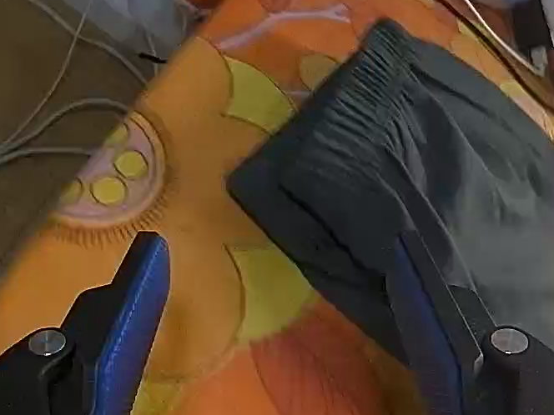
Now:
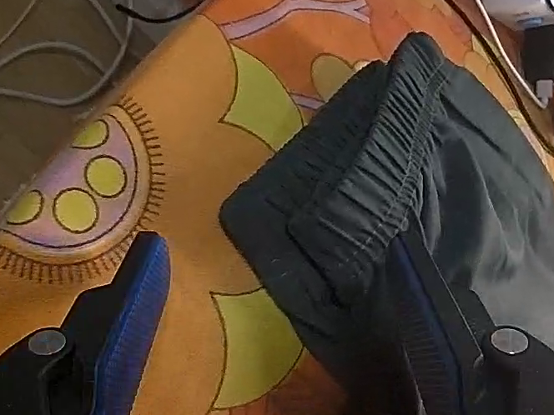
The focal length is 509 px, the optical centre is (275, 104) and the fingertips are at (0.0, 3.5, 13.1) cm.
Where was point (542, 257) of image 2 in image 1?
[552, 207]
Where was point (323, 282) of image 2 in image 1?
[324, 230]
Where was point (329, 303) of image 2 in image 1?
[332, 247]
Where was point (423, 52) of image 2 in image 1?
[386, 32]
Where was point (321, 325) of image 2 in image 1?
[327, 267]
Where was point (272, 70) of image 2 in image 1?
[262, 71]
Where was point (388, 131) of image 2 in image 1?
[353, 98]
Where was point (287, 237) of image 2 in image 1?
[283, 195]
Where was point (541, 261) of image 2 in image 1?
[552, 210]
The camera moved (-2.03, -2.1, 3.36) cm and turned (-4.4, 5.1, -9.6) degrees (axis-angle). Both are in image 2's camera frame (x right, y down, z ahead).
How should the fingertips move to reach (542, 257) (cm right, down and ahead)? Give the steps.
Match in image 1: (552, 207)
Lens distortion: too large to triangulate
Estimated depth ≈ 22.9 cm
Right of the camera ≈ 13.8 cm
Down from the camera ≈ 8.0 cm
Offset = (right, down, depth) - fingertips = (13.8, 8.0, 22.9) - (0.0, 3.5, 13.1) = (13.8, 4.5, 9.8) cm
Would the fingertips close on that exact spot? no
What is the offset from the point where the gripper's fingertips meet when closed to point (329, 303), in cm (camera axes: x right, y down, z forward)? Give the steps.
Match in image 1: (332, 247)
Lens distortion: significant, but it mostly cancels in the depth
Without the rotation = (332, 247) rotated by (4.4, -5.1, 9.6) degrees = (265, 209)
Disparity in y = 209 - 303 = -94 px
Pixels from centre = 209 - 104 = 105 px
Depth = (focal length · move down - pixels from centre · move ahead) / disparity = (509 · (-2.1) - 105 · 3.36) / (-94) = (-1068.9 - 352.8) / (-94) = -1421.7 / (-94) = 15.1 cm
Right of the camera ≈ 1.7 cm
Down from the camera ≈ 6.3 cm
Offset = (right, down, depth) - fingertips = (1.7, 6.3, 15.1) - (0.0, 3.5, 13.1) = (1.7, 2.8, 2.0) cm
Would the fingertips close on that exact spot? no
